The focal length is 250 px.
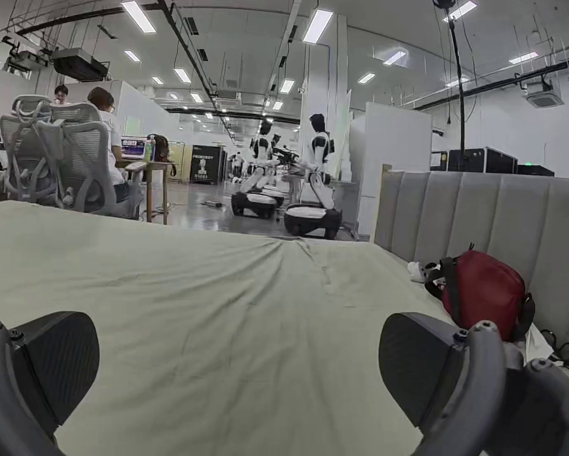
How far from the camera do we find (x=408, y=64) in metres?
6.090

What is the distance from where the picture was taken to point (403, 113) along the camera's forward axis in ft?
9.440

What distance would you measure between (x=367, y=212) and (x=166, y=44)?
707.9 cm

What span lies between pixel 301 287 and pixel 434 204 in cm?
54.1

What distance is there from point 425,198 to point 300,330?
0.665m

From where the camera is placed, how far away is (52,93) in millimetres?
4334

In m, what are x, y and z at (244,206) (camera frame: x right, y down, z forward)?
(-0.607, -0.325, 3.767)

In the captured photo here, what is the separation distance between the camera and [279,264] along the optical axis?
2.566 ft

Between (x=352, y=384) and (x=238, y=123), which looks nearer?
(x=352, y=384)

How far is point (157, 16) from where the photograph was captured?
415.2 centimetres

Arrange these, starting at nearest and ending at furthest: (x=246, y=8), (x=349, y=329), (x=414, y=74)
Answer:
1. (x=349, y=329)
2. (x=246, y=8)
3. (x=414, y=74)

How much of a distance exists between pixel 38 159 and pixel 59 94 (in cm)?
201.9

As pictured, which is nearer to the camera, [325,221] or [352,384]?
[352,384]

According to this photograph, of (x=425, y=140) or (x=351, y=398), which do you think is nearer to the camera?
(x=351, y=398)

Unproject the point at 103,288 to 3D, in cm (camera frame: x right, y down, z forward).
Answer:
(-37.3, 14.4, 43.4)

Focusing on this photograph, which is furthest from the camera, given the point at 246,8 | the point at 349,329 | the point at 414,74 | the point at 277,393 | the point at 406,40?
the point at 414,74

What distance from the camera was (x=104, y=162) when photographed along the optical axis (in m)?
1.008

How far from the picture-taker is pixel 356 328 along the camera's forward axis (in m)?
0.483

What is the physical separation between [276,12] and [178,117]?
4.546 metres

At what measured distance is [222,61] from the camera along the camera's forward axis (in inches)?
268.22

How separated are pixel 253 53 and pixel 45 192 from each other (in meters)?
7.496

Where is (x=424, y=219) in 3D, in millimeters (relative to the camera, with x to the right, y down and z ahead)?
(505, -15, 835)

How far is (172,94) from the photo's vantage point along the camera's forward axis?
22.568 feet
